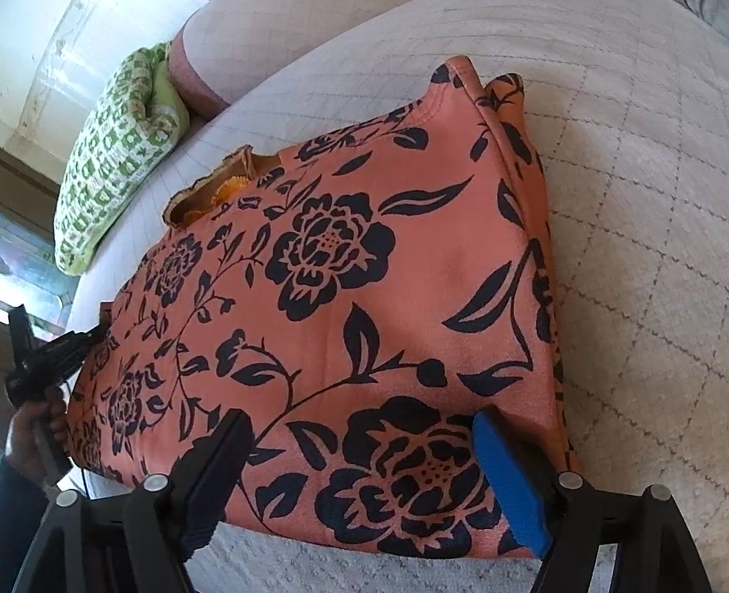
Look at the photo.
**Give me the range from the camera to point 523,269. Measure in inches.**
Roughly 4.9 in

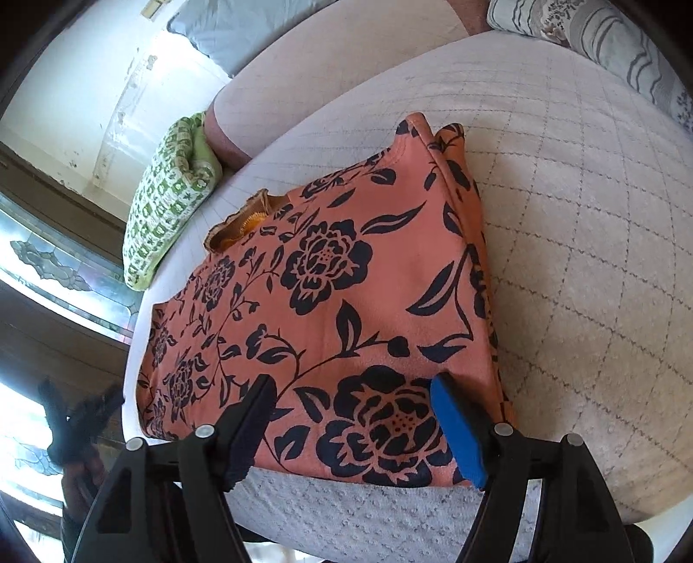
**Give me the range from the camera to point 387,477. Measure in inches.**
Roughly 4.6 in

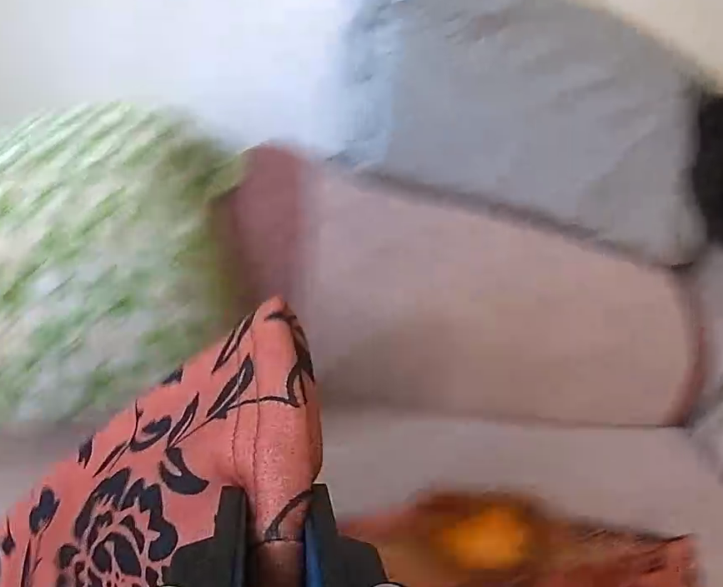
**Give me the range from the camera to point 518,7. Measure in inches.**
Roughly 23.3 in

